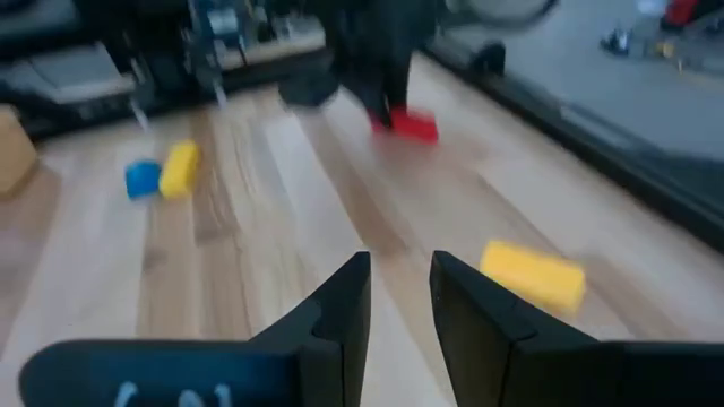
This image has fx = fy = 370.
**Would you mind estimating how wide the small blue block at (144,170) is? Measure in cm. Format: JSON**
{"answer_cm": 3.1}

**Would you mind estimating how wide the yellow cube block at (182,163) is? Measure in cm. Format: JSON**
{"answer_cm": 3.3}

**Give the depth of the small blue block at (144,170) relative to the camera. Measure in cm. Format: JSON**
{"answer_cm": 37.8}

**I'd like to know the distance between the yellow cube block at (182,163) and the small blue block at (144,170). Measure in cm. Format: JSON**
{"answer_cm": 3.7}

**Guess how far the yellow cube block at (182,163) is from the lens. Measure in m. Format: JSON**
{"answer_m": 0.388}

